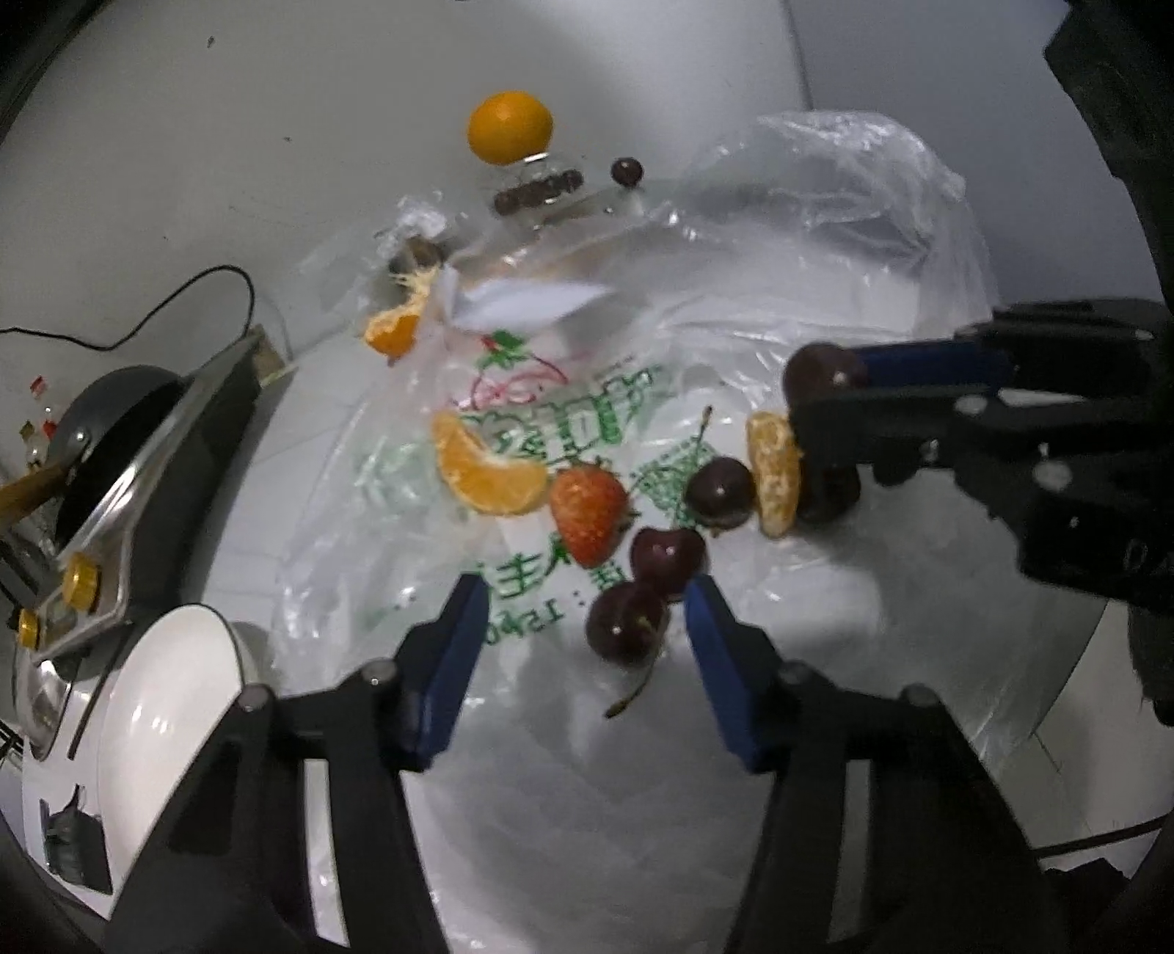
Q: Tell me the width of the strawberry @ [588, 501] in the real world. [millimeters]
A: 30 mm
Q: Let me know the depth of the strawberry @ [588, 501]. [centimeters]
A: 17 cm
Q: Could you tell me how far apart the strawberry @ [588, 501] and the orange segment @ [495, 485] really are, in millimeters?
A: 54 mm
